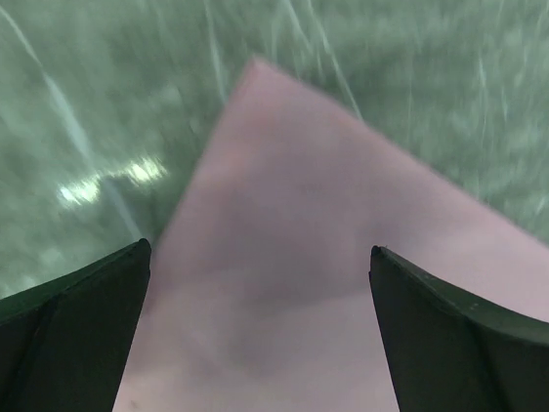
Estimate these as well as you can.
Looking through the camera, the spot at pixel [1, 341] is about 3 inches away.
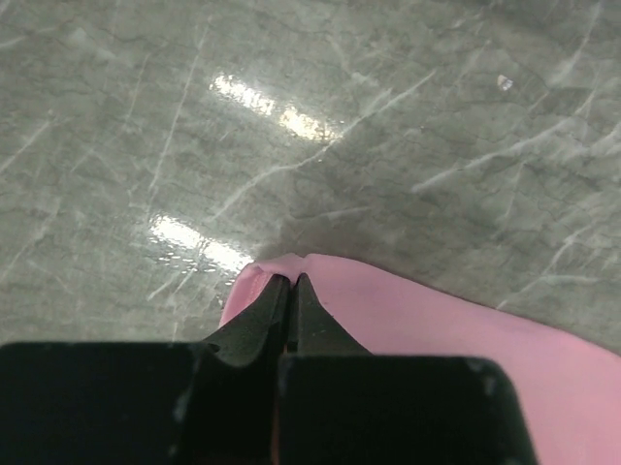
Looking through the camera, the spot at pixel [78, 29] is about 7 inches away.
